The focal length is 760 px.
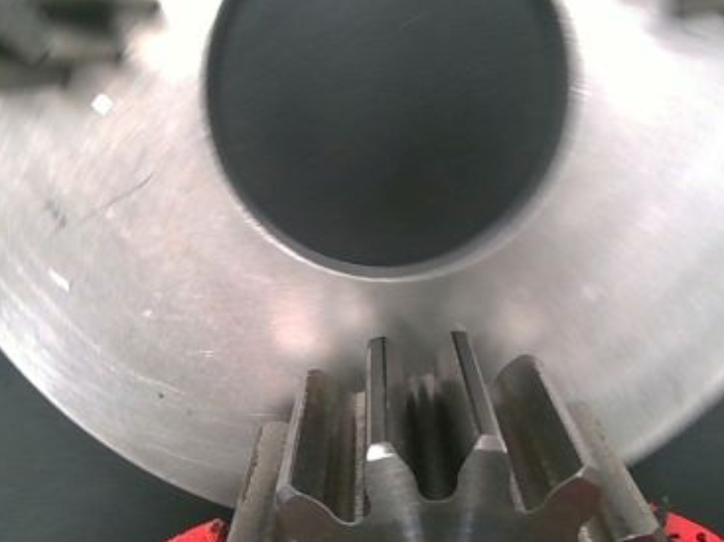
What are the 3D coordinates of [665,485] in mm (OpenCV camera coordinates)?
(53, 38, 130)

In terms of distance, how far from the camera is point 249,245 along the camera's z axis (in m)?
0.113

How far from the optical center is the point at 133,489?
0.424 feet

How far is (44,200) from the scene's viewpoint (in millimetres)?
110

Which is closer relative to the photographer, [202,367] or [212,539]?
[212,539]

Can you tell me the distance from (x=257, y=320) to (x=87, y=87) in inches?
1.59

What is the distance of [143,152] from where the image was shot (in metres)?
0.109

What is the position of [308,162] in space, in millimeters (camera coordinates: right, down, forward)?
(-8, -16, 115)

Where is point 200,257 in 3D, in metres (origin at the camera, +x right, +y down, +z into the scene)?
(-0.024, -0.002, 0.113)

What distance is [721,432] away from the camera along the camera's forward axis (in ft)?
0.425

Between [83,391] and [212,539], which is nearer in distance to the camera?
[212,539]

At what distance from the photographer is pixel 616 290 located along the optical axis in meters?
0.115

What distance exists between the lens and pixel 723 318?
11.6 centimetres

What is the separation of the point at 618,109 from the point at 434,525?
0.067 m

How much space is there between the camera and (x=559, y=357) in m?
0.118

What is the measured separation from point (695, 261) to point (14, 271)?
10.2cm

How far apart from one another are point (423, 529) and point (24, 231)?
7.5 cm

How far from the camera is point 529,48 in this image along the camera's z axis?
0.365 ft

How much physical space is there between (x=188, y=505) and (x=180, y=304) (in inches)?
1.55
